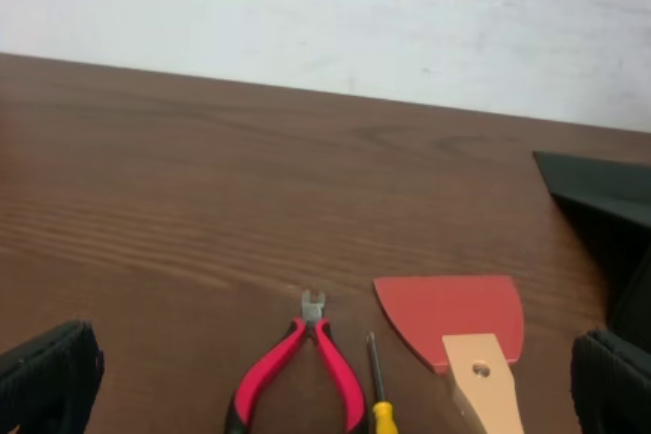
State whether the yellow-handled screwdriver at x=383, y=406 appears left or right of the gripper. right
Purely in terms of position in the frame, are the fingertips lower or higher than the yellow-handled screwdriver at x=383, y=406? higher
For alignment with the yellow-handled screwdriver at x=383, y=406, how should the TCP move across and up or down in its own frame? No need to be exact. right by 1 in / down by 6 in
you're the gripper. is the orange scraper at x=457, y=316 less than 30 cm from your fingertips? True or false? true
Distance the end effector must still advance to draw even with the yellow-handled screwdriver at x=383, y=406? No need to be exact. around 4 in
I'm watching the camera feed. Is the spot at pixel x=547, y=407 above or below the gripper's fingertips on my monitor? below
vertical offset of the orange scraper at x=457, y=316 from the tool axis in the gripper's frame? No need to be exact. down by 6 in
